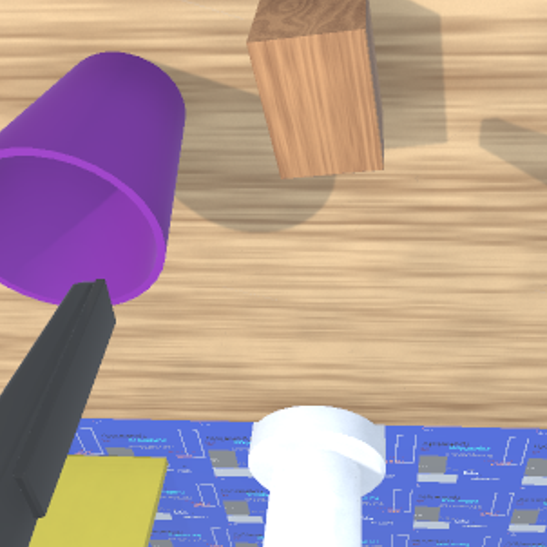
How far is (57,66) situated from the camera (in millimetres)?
272

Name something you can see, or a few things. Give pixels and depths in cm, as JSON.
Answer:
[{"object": "cup", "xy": [66, 205], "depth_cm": 27.2}, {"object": "block", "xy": [319, 80], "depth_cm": 21.7}]

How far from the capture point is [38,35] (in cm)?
26.2

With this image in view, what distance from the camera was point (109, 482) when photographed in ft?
7.984

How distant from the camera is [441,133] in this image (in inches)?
10.77

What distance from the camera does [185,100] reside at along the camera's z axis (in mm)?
277

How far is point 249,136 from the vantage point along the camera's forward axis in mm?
287

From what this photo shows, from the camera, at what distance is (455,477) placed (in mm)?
2390

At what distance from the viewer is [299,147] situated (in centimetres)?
23.8
